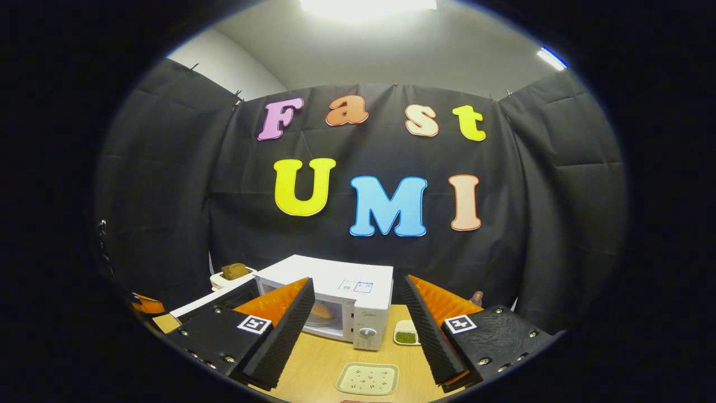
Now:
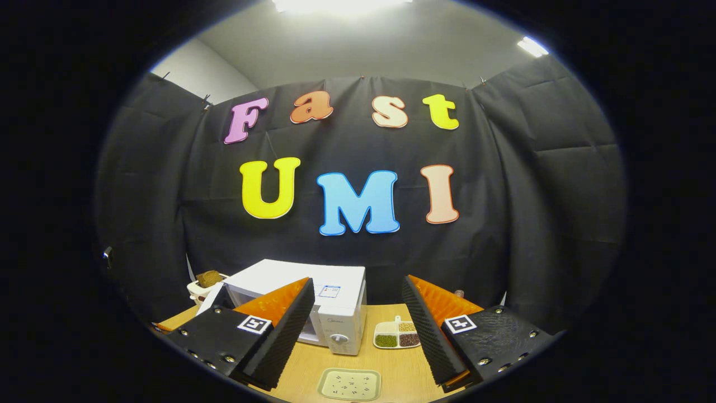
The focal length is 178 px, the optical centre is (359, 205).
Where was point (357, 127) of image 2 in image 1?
[390, 133]
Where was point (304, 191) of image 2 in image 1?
[337, 191]
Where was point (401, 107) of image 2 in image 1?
[433, 117]
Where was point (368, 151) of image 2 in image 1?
[400, 158]
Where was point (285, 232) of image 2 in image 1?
[316, 230]
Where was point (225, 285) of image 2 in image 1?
[255, 278]
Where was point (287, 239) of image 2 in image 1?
[317, 236]
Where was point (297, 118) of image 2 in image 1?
[333, 121]
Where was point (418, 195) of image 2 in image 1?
[445, 202]
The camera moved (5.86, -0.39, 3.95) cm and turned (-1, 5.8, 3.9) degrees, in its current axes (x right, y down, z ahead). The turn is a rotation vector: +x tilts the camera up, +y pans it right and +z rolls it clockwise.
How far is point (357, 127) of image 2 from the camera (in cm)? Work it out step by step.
Same point in image 1: (390, 133)
Lens distortion: too large to triangulate
Depth ≈ 76.1 cm
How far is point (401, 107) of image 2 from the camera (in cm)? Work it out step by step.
Same point in image 1: (433, 117)
Lens distortion: too large to triangulate
Depth ≈ 77.3 cm
